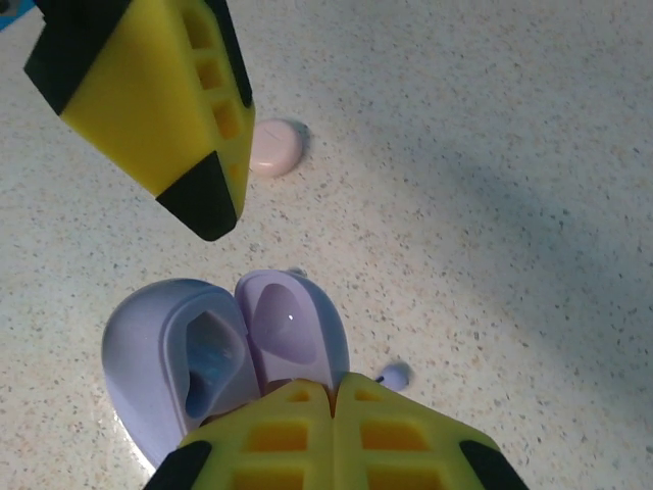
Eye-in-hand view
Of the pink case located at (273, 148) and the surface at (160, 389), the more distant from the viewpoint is the pink case located at (273, 148).
